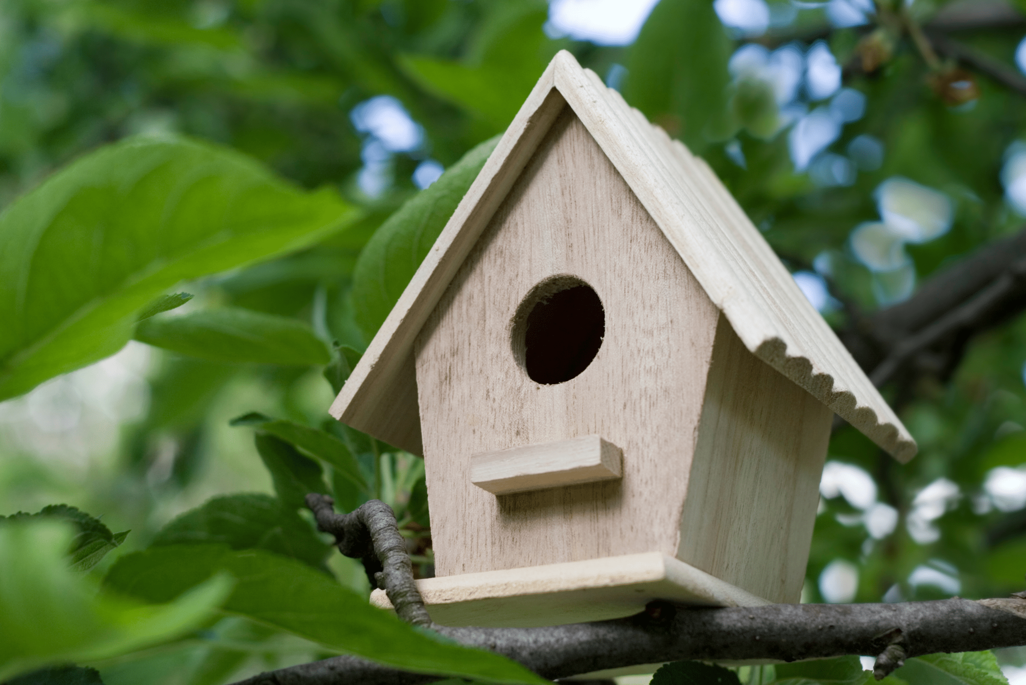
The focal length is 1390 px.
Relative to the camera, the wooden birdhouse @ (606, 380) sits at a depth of 14 inches.
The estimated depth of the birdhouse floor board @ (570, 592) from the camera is 13 inches.
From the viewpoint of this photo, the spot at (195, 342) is 17 inches away.
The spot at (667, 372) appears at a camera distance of 14 inches.
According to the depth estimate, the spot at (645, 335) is 14 inches from the camera.
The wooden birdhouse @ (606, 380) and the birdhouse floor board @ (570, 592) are 2 inches apart.
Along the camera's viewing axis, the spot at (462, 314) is 15 inches out.
